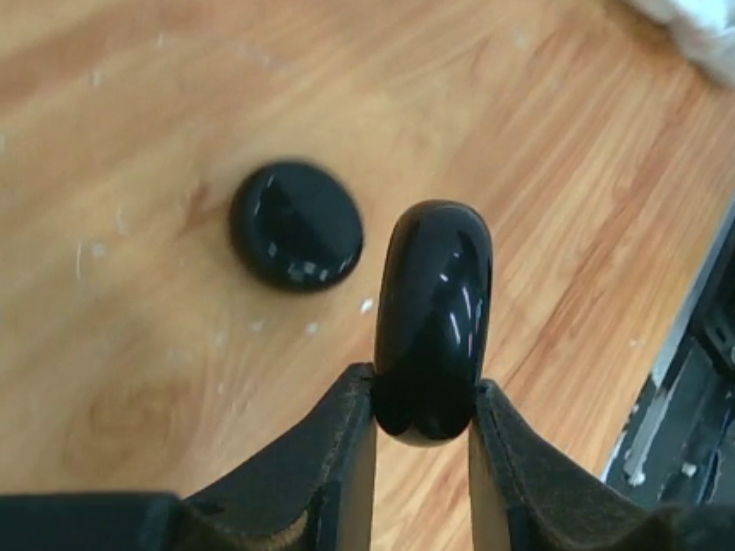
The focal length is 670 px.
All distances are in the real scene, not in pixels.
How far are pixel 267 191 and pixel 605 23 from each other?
0.972 ft

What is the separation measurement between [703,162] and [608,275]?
15.8 centimetres

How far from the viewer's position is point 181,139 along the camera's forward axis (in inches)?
9.34

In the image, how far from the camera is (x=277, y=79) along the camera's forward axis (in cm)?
26.7

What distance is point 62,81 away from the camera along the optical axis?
0.22 m

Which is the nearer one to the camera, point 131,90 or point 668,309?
point 131,90

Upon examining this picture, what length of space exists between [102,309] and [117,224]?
0.03 meters

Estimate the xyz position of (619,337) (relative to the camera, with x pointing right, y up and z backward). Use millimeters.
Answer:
(131, -32, -339)

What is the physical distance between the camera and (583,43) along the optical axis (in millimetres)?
397

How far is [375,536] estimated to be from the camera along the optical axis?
0.23m

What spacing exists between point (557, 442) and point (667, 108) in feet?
0.85

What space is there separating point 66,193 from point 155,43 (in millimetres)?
66

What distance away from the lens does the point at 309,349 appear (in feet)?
0.79

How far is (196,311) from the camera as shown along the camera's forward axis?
222mm

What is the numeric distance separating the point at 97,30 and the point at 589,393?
25.4 cm

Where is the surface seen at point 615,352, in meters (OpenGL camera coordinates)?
(0.127, -0.040, -0.333)

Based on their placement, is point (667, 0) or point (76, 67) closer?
point (76, 67)

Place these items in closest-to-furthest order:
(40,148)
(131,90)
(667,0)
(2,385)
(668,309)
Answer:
(2,385) → (40,148) → (131,90) → (668,309) → (667,0)

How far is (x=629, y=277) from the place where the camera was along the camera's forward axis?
35.8 centimetres

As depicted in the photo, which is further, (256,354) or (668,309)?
(668,309)

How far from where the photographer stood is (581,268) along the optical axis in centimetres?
33.7

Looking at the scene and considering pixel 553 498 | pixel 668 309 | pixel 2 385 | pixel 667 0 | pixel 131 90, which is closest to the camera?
pixel 553 498

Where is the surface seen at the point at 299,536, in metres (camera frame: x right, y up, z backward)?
(-0.007, -0.026, -0.066)
